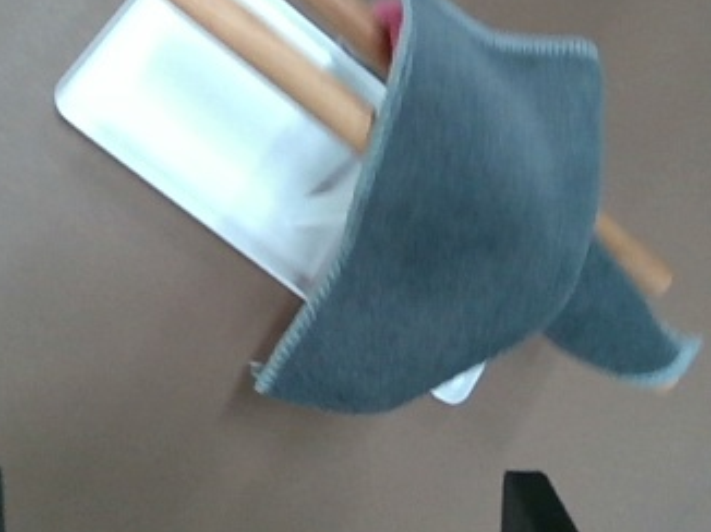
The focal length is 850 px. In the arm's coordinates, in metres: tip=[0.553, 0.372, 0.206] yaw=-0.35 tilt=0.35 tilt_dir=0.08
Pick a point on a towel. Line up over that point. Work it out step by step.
Towel: at (470, 254)
Spot straight below the gripper: (132, 339)
Error right in the image ≈ 0.079 m
Error up in the image ≈ 0.040 m
Image right, in the arm's axes = (cos(yaw), sin(yaw)) = (cos(-0.35), sin(-0.35)) = (0.939, -0.343)
Image up, in the arm's axes = (-sin(yaw), cos(yaw)) = (0.343, 0.939)
Move = error right * image right + error up * image up = 0.079 * (0.939, -0.343) + 0.040 * (0.343, 0.939) = (0.088, 0.010) m
New position = tip + move = (0.553, 0.372) + (0.088, 0.010) = (0.641, 0.382) m
Length of the move = sqrt(0.088^2 + 0.010^2) = 0.089 m
Already lined up (within 0.02 m)? 0.089 >= 0.02, so no
